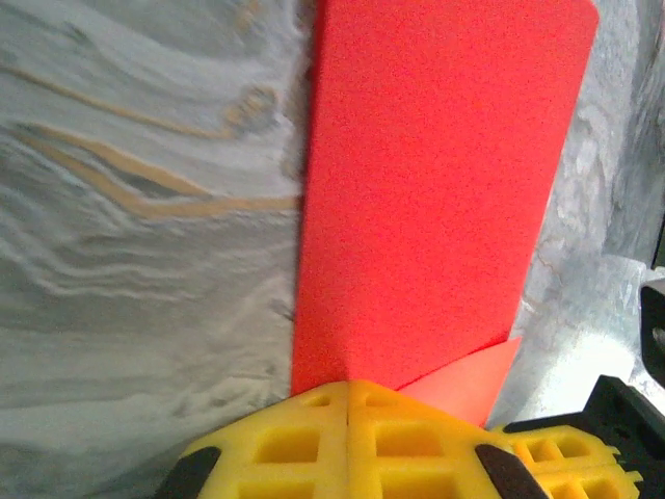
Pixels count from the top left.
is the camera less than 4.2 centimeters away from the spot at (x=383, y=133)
no
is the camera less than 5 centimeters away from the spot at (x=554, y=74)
no
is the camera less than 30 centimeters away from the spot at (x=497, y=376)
yes
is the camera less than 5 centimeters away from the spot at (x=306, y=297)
no
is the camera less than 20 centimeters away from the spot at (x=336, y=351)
yes
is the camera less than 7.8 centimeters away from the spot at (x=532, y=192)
no
